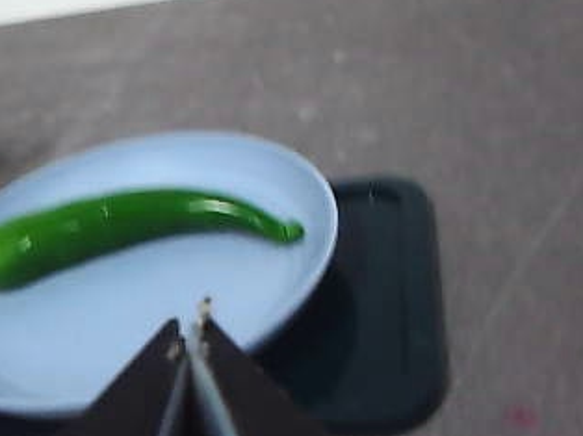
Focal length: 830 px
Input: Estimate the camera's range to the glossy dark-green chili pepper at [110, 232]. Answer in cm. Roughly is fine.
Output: 40 centimetres
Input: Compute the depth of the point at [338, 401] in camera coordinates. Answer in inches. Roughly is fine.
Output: 12 inches
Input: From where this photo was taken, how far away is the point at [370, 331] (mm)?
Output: 345 millimetres
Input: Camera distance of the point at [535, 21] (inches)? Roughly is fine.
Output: 22 inches
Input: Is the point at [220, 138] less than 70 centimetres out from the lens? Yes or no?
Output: Yes
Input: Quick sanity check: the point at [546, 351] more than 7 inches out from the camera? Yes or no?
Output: Yes
